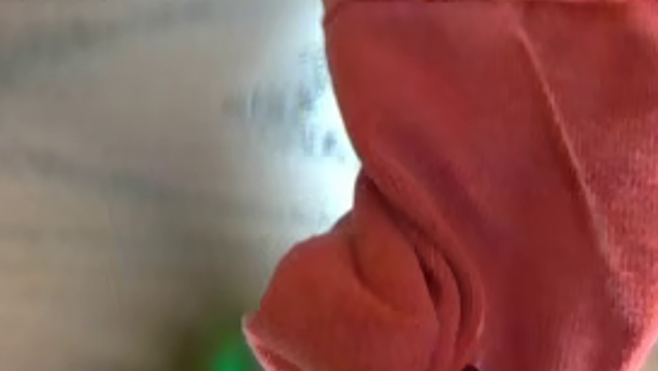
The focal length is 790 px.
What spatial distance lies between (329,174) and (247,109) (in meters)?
0.03

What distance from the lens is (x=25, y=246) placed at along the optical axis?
9.78 inches

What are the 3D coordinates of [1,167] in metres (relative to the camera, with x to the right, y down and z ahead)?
(-0.090, -0.006, 0.228)

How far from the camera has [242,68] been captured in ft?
0.68

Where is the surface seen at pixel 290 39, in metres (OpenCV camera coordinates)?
(-0.009, -0.037, 0.201)

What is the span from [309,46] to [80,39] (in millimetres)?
57

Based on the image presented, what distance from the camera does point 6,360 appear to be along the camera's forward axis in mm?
283

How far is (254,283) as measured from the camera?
259mm

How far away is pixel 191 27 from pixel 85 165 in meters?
0.06

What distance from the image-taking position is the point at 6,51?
204 millimetres

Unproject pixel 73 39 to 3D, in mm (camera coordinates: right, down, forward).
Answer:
(-63, -37, 201)

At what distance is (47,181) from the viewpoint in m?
0.23

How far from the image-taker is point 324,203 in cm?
23.8

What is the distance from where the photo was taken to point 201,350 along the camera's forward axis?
282 mm

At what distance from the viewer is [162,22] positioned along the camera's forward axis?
198 millimetres
